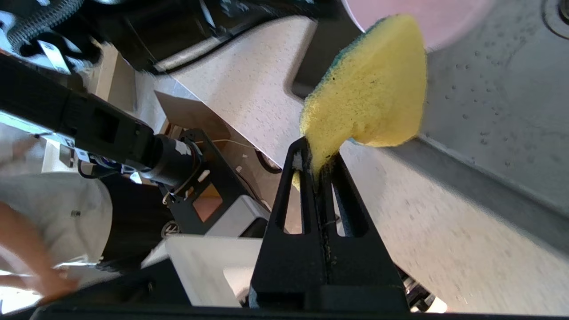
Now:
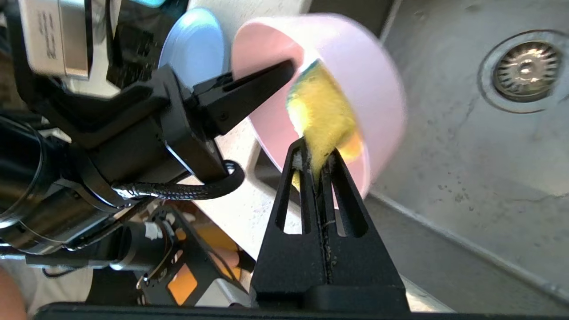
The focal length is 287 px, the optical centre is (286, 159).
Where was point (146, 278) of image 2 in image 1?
[172, 193]
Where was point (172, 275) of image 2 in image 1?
[198, 193]
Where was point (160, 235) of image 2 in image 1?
[189, 153]
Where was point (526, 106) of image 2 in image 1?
out of view
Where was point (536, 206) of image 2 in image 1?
out of view
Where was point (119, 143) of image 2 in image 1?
out of view
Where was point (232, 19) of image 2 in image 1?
out of view
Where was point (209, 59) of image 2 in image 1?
out of view
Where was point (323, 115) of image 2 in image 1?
moved
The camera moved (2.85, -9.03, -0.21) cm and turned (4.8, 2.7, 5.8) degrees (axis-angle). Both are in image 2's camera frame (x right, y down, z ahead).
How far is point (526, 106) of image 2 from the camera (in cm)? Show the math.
In image 1: out of view, so can't triangulate
Estimated depth ≈ 39.3 cm
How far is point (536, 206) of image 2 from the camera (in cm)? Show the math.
In image 1: out of view, so can't triangulate
Estimated depth ≈ 38.3 cm
